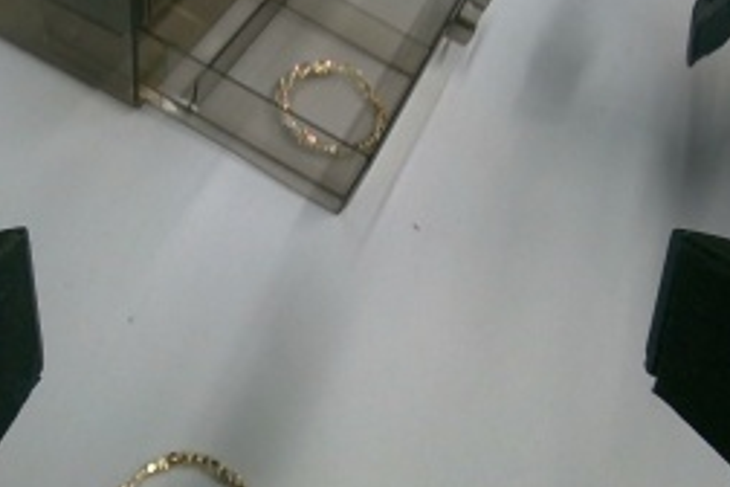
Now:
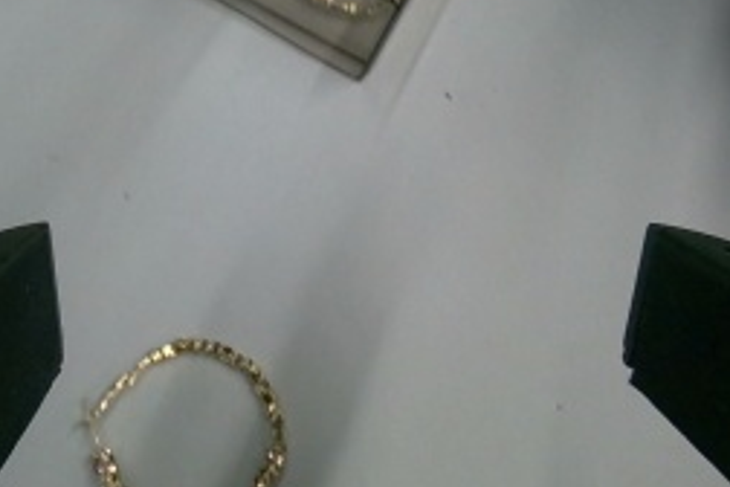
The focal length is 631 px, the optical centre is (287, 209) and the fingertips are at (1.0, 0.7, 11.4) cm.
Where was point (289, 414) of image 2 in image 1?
out of view
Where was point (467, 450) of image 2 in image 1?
out of view
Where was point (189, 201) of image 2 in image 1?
[185, 324]
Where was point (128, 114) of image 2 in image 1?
[133, 244]
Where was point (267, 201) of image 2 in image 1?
[254, 324]
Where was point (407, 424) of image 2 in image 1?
out of view
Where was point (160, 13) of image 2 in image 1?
[164, 152]
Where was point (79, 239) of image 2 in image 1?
[86, 358]
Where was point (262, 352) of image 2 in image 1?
[245, 465]
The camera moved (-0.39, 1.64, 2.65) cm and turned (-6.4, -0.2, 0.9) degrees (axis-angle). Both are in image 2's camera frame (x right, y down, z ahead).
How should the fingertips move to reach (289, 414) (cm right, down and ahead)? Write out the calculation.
Match in image 1: out of view, so can't triangulate
Depth ≈ 15.3 cm
Right of the camera = (x - centre x) · depth / focal length = (289 - 287) · 15.3 / 631 = 0.0 cm
Down from the camera = (y - centre y) · depth / focal length = (414 - 209) · 15.3 / 631 = 5.0 cm
Offset = (right, down, depth) - fingertips = (0.0, 5.0, 15.3) - (1.0, 0.7, 11.4) = (-1.0, 4.3, 3.9) cm
Would closing now pinch that exact spot? no
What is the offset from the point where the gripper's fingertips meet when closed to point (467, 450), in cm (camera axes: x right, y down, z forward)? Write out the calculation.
Match in image 1: out of view, so can't triangulate
Depth ≈ 15.7 cm
Right of the camera = (x - centre x) · depth / focal length = (467 - 287) · 15.7 / 631 = 4.5 cm
Down from the camera = (y - centre y) · depth / focal length = (450 - 209) · 15.7 / 631 = 6.0 cm
Offset = (right, down, depth) - fingertips = (4.5, 6.0, 15.7) - (1.0, 0.7, 11.4) = (3.5, 5.3, 4.3) cm
Would closing now pinch that exact spot? no
